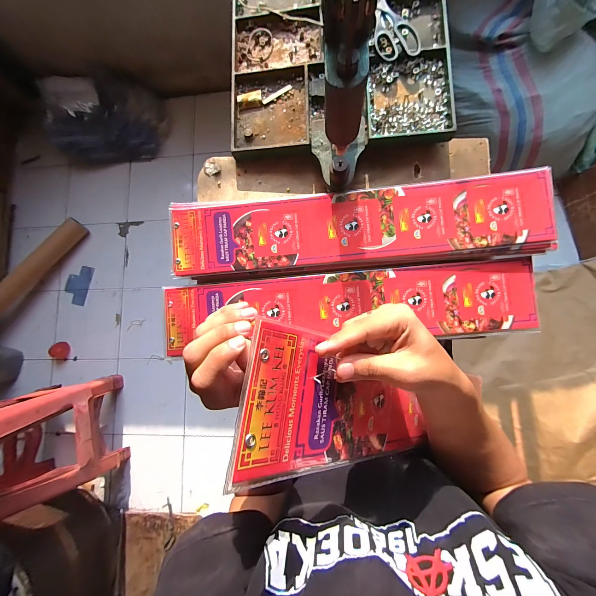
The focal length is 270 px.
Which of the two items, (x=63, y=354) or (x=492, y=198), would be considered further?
(x=63, y=354)

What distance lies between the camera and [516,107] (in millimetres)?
871

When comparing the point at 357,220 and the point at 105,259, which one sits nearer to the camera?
the point at 357,220

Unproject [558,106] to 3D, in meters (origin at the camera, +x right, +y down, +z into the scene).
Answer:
(0.844, -0.621, 0.864)

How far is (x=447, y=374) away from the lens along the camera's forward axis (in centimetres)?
23.6

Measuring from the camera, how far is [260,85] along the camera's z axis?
47.1 cm

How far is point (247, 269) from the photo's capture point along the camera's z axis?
1.390 ft

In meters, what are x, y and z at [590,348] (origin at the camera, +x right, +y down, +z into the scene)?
(1.047, 0.182, 0.955)

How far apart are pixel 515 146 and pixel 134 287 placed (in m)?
1.669

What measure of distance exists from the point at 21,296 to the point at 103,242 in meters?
0.486

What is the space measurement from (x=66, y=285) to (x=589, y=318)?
2.282 meters

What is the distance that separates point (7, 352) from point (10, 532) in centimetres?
75.0

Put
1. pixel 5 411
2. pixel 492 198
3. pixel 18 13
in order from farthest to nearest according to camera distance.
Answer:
pixel 18 13 > pixel 5 411 > pixel 492 198

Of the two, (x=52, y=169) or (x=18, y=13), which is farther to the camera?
(x=52, y=169)

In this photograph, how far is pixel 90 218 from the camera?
1.399m

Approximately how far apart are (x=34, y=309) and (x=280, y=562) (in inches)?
68.92

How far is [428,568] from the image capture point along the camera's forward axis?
0.229 m

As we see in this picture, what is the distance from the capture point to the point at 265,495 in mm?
367

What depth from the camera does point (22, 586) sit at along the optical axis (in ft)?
2.647

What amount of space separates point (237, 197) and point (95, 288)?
1259 millimetres

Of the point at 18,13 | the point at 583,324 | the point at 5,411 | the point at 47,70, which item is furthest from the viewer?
the point at 47,70

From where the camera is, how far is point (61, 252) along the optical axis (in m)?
1.366

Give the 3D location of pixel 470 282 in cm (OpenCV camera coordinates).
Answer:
(26.7, -2.4, 41.3)
